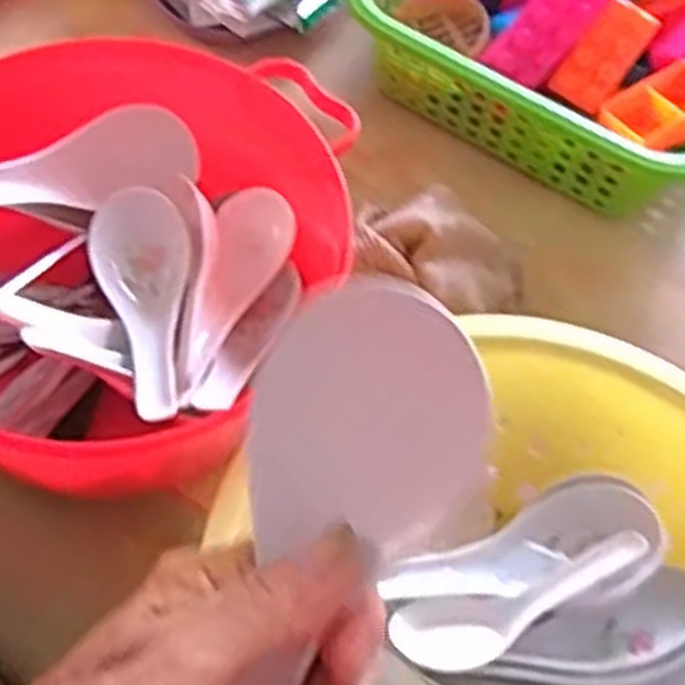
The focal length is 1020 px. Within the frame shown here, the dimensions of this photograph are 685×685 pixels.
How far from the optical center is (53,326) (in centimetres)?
43.7

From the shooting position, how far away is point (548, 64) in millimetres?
551

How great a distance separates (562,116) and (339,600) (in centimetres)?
32.3

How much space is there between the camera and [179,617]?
0.277 m

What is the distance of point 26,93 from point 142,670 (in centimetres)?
30.6

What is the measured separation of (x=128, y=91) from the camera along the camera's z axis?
491 millimetres

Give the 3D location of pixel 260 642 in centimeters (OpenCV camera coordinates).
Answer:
(-2.2, 7.7, 27.7)

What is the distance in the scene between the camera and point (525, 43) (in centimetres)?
54.2

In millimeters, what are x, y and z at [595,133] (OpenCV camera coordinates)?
(125, -105, 520)

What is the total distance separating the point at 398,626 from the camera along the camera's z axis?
42.1cm

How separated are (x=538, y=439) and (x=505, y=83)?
0.611 feet

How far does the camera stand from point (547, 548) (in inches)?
18.18

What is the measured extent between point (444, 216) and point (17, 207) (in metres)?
0.207

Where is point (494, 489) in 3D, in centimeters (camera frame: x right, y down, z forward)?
(6.6, 6.4, 48.8)

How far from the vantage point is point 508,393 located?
49.2 centimetres

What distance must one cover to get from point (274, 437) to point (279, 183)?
240 mm

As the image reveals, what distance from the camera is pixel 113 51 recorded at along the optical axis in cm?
47.9
